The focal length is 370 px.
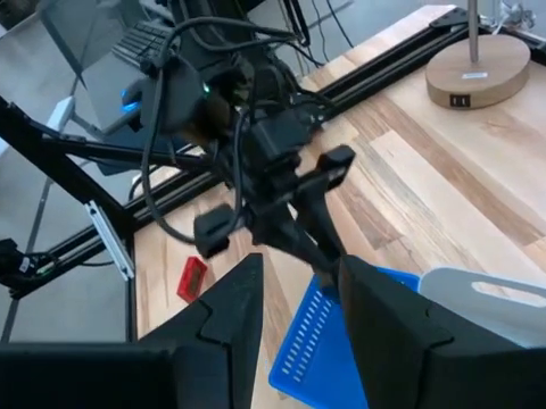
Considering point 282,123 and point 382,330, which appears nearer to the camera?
point 382,330

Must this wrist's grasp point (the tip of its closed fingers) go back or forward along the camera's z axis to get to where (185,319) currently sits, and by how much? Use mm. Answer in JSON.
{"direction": "back", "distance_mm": 44}

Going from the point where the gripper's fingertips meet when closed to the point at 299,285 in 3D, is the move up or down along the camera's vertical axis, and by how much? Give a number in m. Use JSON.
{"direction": "down", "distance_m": 0.089}

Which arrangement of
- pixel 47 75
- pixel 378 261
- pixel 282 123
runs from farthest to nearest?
pixel 47 75 → pixel 378 261 → pixel 282 123

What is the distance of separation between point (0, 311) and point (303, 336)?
2574 mm

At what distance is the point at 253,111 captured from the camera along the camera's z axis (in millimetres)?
304

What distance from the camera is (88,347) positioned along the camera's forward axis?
0.114 feet

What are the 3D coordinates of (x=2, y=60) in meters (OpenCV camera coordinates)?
(-3.558, -1.894, 4.765)

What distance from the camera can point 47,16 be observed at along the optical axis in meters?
1.643

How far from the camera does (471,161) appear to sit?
49.9 cm

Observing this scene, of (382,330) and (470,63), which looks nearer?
(382,330)

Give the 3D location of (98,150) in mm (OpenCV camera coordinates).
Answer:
(-281, -87, 586)

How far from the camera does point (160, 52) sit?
12.56 inches

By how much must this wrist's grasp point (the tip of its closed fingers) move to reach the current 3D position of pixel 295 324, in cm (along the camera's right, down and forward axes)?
(1.5, 10.9, 28.4)

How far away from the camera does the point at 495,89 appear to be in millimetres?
527

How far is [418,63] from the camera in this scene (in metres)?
0.663

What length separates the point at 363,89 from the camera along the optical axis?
671 millimetres

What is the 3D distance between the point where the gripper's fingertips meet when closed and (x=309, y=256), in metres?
0.228

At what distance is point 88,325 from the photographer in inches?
72.20

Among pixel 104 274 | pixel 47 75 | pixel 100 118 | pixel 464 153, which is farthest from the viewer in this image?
pixel 47 75

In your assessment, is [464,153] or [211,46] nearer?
[211,46]

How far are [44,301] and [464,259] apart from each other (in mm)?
2356

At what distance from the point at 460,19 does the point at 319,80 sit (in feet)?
0.899

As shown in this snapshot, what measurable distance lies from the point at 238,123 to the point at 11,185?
3.963m

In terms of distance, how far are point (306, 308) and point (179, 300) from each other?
238 millimetres

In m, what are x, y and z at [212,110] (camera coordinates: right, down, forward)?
(-0.052, -0.081, 0.317)

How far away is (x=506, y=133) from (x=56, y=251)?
2.711 feet
